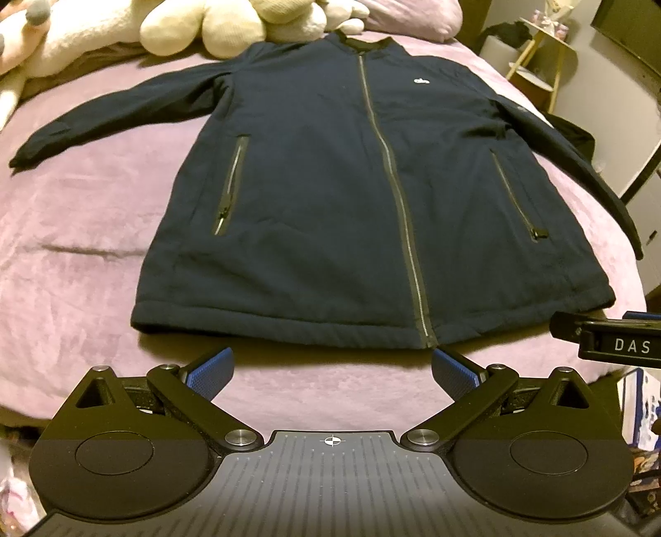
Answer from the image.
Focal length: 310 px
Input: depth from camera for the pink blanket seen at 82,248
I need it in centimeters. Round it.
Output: That's 26 cm.
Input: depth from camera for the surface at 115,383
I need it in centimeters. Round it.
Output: That's 7 cm.
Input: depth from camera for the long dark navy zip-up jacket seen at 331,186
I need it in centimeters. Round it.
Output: That's 33 cm.
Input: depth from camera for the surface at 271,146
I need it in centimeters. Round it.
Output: That's 34 cm.
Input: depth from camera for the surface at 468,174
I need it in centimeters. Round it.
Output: That's 37 cm.
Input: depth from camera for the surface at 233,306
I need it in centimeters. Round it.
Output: That's 24 cm.
